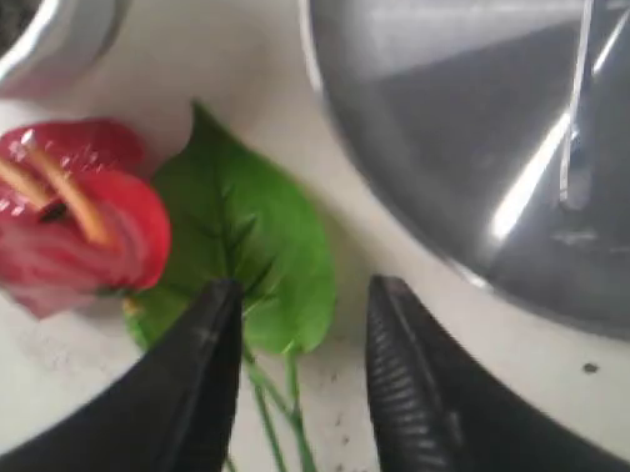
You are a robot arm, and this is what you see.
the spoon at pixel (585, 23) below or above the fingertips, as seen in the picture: above
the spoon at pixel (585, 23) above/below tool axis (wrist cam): up 3.7 centimeters
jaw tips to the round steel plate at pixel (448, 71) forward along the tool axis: 14.3 centimeters
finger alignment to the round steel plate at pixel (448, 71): right 5.8 centimeters; up 1.8 centimeters
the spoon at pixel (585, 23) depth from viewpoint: 24.4 centimeters
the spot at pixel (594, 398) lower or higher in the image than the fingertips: lower
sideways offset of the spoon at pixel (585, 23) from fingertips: right 11.1 centimeters
